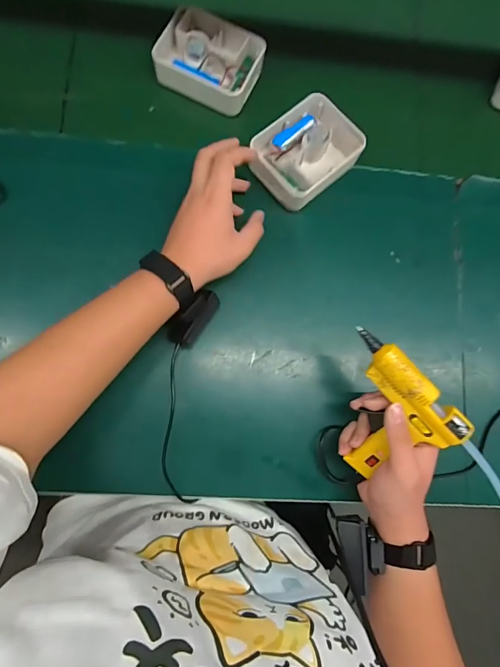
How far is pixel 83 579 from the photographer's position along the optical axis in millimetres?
266

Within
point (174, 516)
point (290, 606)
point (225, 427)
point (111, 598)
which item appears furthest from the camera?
point (225, 427)

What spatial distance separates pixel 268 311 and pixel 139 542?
0.992ft

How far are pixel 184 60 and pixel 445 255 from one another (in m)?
0.446

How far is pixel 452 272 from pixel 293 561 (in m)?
0.413

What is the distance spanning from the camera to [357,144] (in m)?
0.479

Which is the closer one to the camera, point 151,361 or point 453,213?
point 151,361

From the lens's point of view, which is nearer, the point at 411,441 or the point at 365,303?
the point at 411,441

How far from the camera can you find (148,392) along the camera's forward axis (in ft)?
1.452

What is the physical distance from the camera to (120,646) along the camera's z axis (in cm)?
21.6

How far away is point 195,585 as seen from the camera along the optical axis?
33.9cm

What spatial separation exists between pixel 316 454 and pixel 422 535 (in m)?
0.133

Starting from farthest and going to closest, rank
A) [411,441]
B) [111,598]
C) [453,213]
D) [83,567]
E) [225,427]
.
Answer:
[453,213] > [225,427] > [411,441] > [83,567] > [111,598]

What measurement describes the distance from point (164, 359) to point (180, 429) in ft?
0.299

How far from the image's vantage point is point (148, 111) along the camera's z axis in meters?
0.511

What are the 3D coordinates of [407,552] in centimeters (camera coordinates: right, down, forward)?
(16.0, 22.2, 37.5)

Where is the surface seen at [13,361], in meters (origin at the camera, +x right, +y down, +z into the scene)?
(-0.212, 0.025, 0.332)

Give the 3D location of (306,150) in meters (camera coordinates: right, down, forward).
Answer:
(0.073, -0.234, 0.473)

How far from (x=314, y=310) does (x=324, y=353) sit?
5.8 centimetres

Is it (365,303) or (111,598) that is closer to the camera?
(111,598)

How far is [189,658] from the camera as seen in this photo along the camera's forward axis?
22.7 cm

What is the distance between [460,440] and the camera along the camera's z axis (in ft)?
1.171

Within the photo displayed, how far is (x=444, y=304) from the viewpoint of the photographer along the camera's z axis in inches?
19.66
